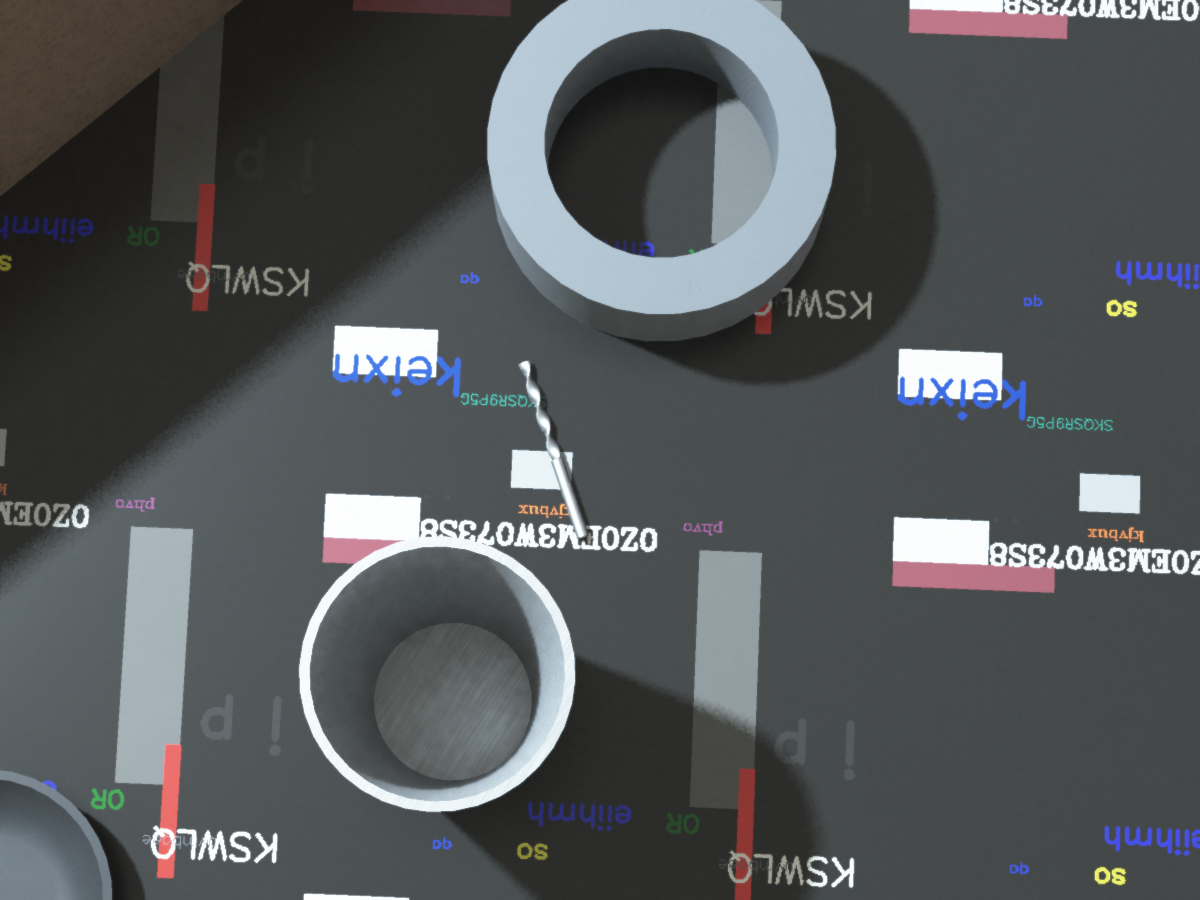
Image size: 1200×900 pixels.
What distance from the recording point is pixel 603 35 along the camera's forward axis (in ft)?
3.748

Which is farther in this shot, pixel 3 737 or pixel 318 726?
pixel 3 737

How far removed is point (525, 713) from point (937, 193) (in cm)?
22.3

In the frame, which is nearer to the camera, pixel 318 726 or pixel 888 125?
pixel 318 726

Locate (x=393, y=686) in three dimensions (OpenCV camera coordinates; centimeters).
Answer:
(-6.8, 7.8, 115.5)

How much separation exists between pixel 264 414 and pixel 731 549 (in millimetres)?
162

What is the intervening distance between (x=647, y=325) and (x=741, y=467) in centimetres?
6.0

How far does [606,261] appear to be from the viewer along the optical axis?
44.53 inches

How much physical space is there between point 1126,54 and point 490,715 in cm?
31.0

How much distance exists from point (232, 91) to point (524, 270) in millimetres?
118

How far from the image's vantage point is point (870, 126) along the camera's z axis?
46.73 inches

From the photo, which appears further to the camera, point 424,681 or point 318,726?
point 424,681

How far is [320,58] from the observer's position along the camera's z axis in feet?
3.908

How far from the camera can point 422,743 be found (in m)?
1.152

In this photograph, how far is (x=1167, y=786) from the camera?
3.782 ft

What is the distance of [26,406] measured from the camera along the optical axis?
1173 mm

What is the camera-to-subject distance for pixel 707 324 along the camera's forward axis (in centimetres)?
115.7

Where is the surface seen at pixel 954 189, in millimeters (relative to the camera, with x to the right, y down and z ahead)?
(119, -88, 1183)

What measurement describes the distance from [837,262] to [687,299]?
0.242 ft

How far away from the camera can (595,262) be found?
1.131 m

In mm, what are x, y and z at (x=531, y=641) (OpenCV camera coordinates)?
(-22, 61, 1114)
